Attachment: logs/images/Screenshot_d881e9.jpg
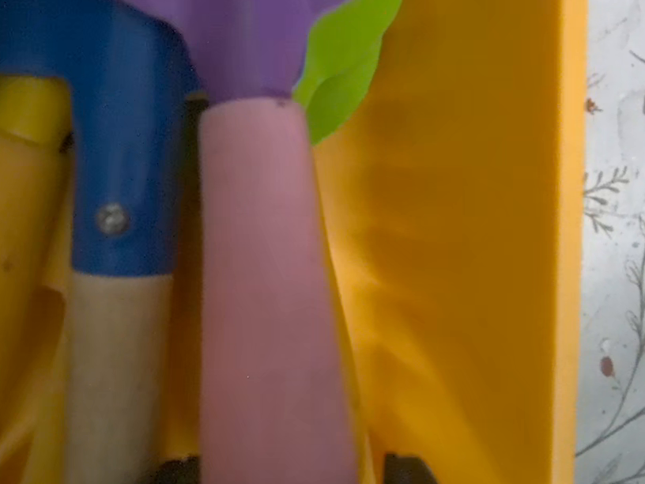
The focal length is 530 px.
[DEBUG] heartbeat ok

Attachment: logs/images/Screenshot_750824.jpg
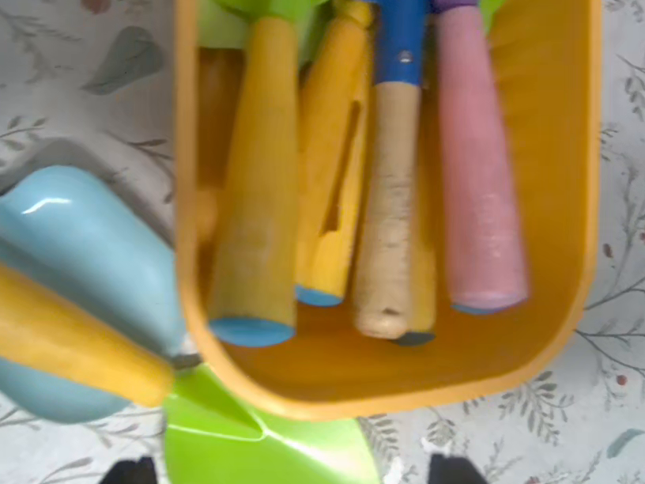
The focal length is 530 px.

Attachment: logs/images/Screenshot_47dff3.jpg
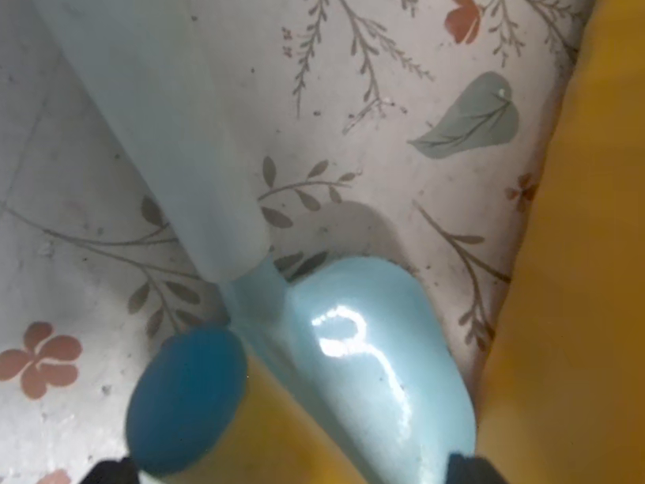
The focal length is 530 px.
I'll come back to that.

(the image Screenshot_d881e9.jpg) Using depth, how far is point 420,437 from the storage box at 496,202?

6.3 centimeters

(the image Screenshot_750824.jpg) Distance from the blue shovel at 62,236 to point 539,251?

19.0 centimeters

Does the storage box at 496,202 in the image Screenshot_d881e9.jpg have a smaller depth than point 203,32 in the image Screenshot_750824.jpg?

yes

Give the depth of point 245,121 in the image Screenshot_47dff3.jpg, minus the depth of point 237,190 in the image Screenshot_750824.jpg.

-3.6 centimeters

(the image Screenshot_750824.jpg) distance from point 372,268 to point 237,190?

6.3 centimeters

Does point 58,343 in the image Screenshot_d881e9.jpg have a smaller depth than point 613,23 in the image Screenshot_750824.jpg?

yes

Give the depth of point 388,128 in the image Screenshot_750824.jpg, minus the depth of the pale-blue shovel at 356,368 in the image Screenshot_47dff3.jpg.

6.8 centimeters

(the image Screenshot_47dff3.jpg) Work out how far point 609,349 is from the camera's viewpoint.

11.7 centimeters

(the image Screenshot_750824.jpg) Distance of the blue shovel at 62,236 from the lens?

18.9 centimeters

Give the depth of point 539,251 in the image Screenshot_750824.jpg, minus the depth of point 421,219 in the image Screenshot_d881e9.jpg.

10.8 centimeters

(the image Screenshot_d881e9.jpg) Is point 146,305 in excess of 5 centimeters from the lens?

yes

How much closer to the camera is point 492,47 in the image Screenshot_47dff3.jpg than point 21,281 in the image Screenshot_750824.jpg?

2.2 centimeters

